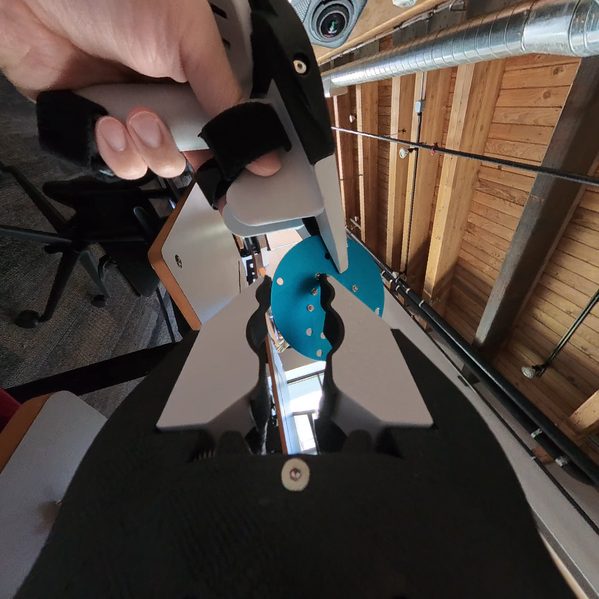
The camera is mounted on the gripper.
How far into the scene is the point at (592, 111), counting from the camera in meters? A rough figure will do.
1.6m
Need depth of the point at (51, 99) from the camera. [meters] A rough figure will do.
0.1m
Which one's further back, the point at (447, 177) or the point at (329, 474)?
the point at (447, 177)
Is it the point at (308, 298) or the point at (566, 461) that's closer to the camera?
the point at (308, 298)
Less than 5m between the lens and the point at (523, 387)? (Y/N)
Y
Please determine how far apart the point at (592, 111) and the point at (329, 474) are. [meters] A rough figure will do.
2.6m
